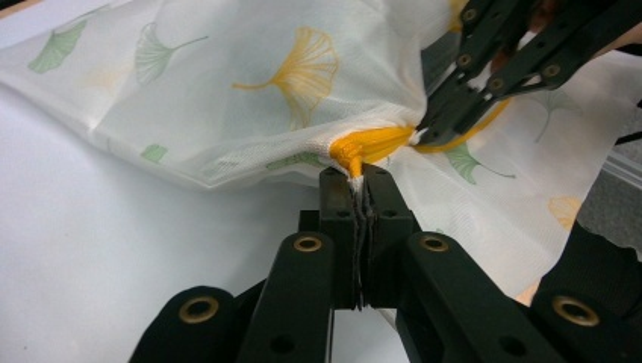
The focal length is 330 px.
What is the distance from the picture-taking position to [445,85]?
0.185 meters

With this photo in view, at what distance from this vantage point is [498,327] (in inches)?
1.97

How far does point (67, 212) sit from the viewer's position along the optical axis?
22.4 centimetres

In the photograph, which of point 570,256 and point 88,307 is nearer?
point 88,307

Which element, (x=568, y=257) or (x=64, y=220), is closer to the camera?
(x=64, y=220)

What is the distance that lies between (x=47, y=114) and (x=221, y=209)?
176 mm

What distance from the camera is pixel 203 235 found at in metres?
0.220

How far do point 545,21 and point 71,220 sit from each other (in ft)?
1.027

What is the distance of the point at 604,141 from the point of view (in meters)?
0.244

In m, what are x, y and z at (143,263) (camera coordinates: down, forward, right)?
(0.052, 0.208, -0.113)

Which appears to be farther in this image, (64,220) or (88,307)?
(64,220)

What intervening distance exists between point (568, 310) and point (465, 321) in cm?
2.2

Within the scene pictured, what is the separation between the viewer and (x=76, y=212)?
0.735 ft

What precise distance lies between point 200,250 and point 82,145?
134 mm

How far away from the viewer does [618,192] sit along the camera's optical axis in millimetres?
1019

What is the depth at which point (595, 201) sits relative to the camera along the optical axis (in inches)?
39.44

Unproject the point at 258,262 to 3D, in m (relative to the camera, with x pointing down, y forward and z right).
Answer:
(0.052, 0.212, -0.041)
